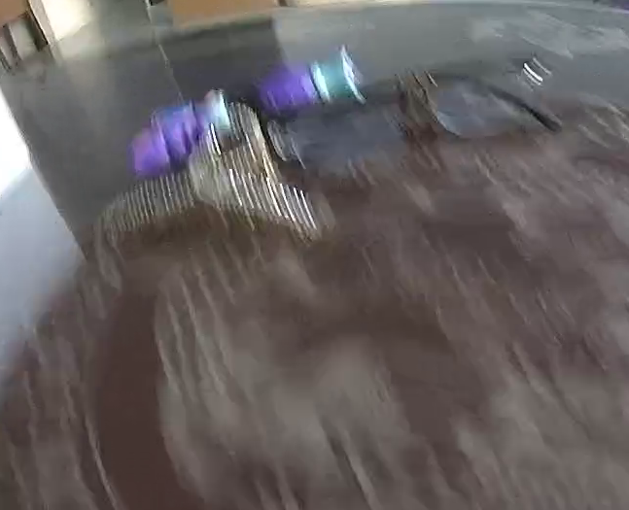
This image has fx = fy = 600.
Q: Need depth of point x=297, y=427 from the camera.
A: 0.16 m
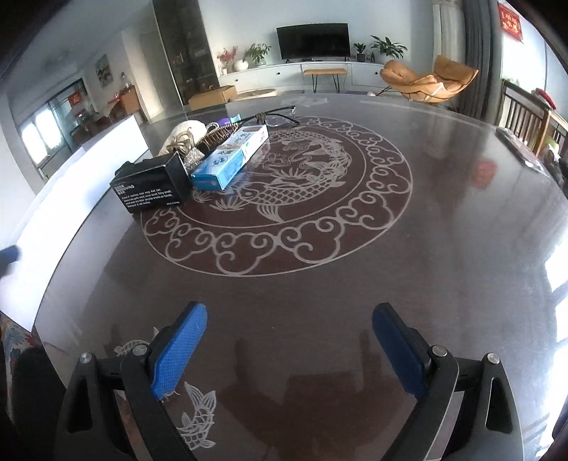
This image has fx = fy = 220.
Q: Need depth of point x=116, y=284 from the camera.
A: 0.17 m
